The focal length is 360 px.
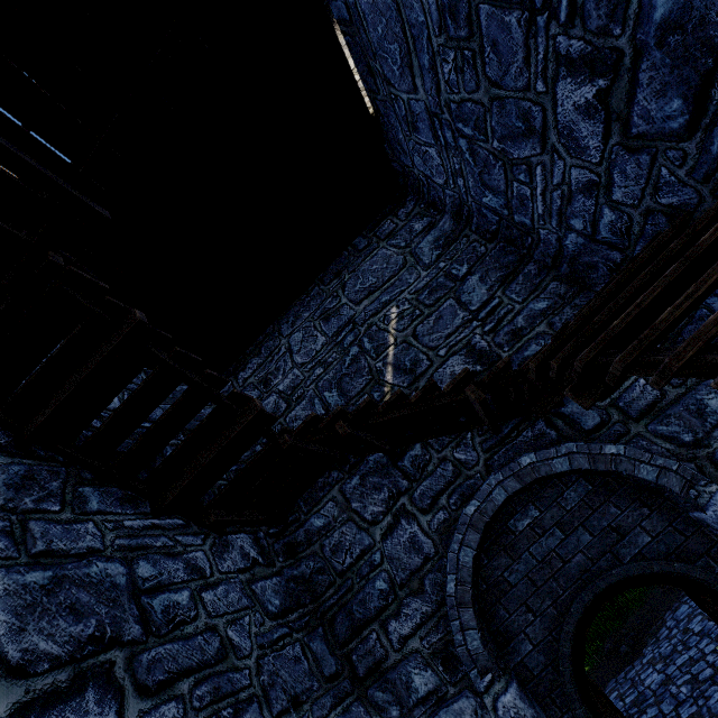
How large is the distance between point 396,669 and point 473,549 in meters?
1.74

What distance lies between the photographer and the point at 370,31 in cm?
461

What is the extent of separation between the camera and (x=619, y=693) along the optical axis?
28.5 ft

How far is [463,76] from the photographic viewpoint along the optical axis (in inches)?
157

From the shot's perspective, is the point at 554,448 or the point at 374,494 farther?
the point at 374,494

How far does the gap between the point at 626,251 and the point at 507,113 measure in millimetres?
2062

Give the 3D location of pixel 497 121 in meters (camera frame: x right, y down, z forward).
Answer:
(1.59, -2.72, 4.12)

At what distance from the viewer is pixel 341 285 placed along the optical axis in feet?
23.5

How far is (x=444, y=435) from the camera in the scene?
5.19m

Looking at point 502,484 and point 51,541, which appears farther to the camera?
point 502,484

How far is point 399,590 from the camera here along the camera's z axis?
4711mm

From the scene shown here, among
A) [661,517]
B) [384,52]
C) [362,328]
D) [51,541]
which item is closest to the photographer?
[51,541]

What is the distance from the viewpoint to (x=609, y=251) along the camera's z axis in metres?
4.34

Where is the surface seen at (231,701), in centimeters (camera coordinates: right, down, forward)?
(-115, 310, 324)

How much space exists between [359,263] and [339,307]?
1.03m

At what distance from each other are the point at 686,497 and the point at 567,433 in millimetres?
1236

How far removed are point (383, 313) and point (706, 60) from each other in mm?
4670

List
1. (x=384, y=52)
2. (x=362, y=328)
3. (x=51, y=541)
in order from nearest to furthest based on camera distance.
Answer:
(x=51, y=541) → (x=384, y=52) → (x=362, y=328)

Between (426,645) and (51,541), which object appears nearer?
(51,541)

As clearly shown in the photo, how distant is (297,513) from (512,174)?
5.78 meters

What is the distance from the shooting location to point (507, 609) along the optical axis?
4559 mm

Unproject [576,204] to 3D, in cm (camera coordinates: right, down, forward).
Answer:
(252, -179, 417)

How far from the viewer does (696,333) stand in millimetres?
1623
